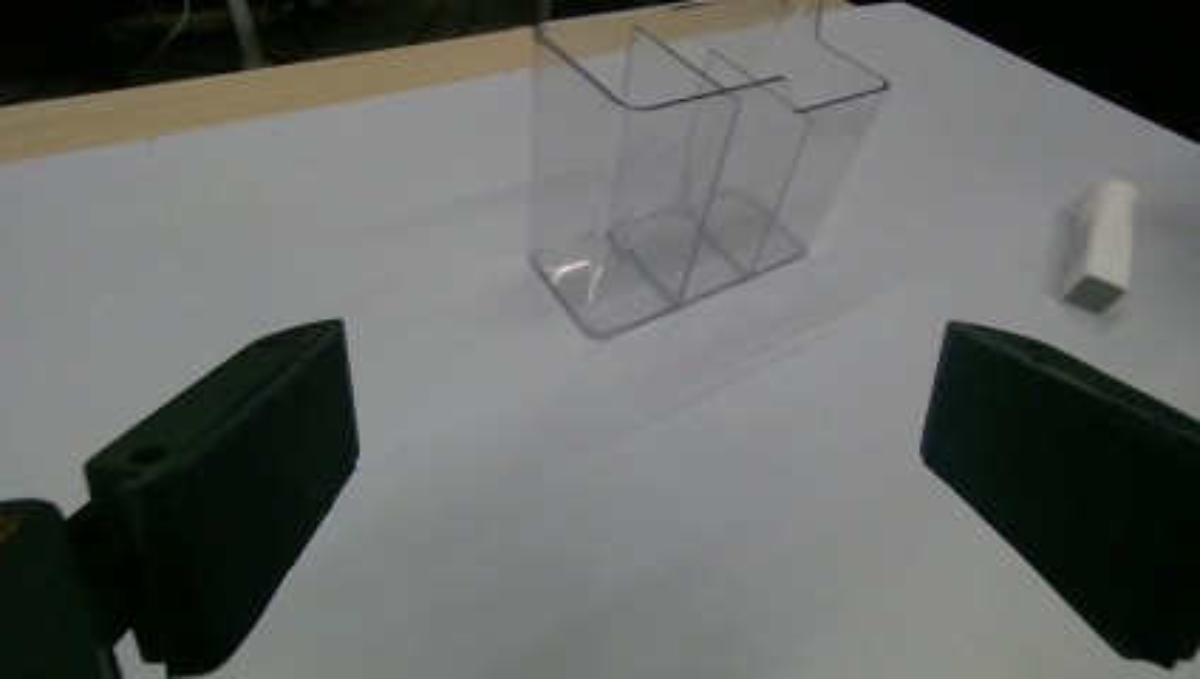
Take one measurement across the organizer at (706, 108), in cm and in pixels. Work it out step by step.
True span ≈ 13.1 cm
Edge pixels: (533, 169), (844, 169)
Span in pixels = 844 − 533 = 311 px
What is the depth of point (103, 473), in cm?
5.6
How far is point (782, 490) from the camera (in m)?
0.213
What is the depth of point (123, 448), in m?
0.059
